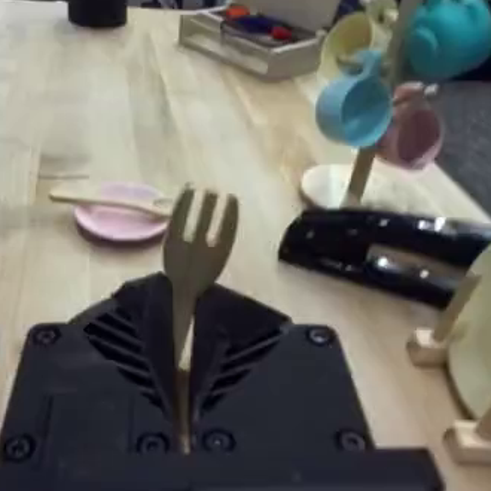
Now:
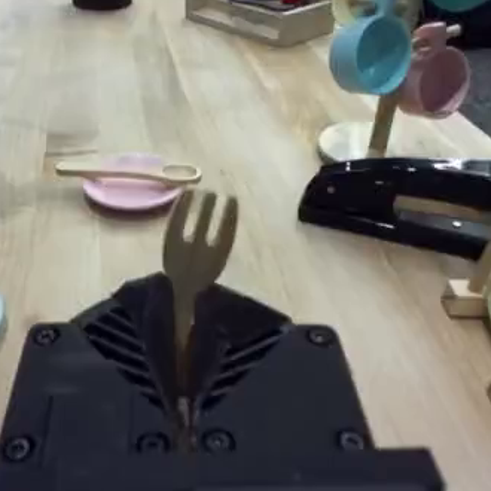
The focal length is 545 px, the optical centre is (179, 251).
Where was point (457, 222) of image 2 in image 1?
[425, 272]
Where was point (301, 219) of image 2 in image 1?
[281, 260]
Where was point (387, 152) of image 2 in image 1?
[363, 197]
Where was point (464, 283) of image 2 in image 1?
[429, 332]
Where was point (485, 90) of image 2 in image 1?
[459, 121]
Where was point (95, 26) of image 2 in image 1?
[90, 44]
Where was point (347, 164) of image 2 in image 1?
[326, 211]
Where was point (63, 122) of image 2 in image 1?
[56, 145]
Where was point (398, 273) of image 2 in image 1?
[368, 317]
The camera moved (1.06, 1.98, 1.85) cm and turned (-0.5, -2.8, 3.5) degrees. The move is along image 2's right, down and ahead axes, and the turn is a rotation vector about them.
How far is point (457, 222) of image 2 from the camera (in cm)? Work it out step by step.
In image 1: (425, 272)
Lens distortion: small
Corrected for the turn = (425, 272) rotated by (0.5, 2.8, -3.5) degrees = (458, 251)
Parallax in y = 251 - 222 = 29 px
Pixels from centre = 251 - 251 = 0 px
Depth = (focal length * move down - pixels from centre * move ahead) / parallax = (545 * 1.98 - 0 * 1.85) / 29 = (1079.1 - 0) / 29 = 1079.1 / 29 = 37.2 cm
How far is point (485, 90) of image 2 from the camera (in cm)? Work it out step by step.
In image 1: (459, 121)
Lens distortion: small
Corrected for the turn = (459, 121) rotated by (0.5, 2.8, -3.5) degrees = (485, 94)
Parallax in y = 94 - 90 = 4 px, too small to triangulate
Estimated depth ≈ 280.8 cm
